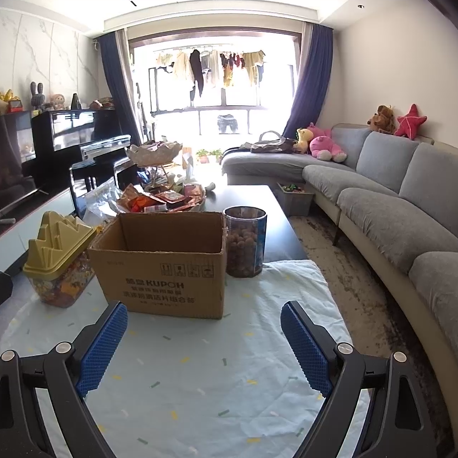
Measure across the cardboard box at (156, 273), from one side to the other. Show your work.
Physical span ~ 20.4 cm
Opposite edges: (156, 314), (157, 213)
Apparent span = sqrt((157 - 156)**2 + (314 - 213)**2) = 101 px
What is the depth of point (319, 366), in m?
0.065
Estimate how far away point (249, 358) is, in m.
0.310
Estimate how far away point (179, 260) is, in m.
0.320
